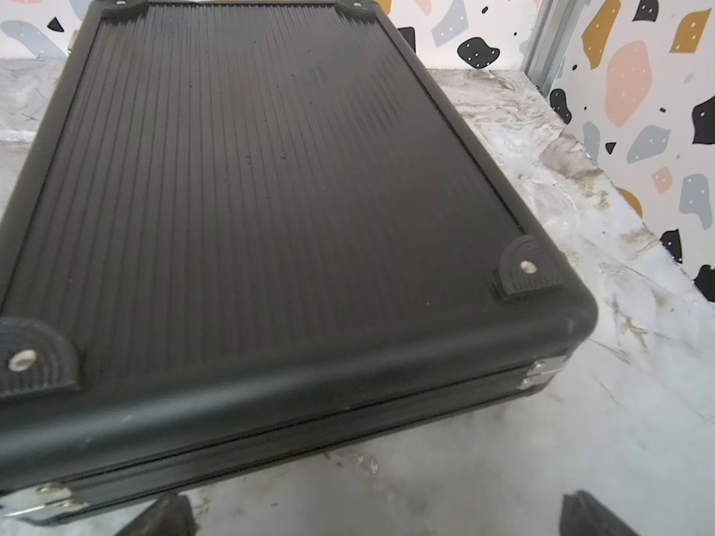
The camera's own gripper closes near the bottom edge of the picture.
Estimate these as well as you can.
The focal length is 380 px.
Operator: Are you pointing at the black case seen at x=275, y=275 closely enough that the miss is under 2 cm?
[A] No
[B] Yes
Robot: A
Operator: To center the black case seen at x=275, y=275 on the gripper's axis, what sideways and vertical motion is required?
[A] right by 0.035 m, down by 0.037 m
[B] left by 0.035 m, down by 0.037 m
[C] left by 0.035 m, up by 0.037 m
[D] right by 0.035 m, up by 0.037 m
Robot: C
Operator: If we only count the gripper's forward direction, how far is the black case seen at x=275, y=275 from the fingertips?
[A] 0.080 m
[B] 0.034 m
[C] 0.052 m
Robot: C
